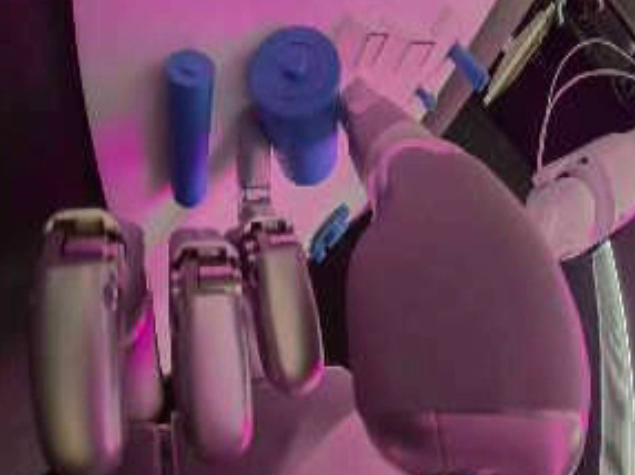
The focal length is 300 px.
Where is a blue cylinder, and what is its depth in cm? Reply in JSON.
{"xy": [192, 76], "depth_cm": 7.5}
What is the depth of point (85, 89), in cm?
6.4
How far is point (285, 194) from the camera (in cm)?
20.5
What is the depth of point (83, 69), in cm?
6.0
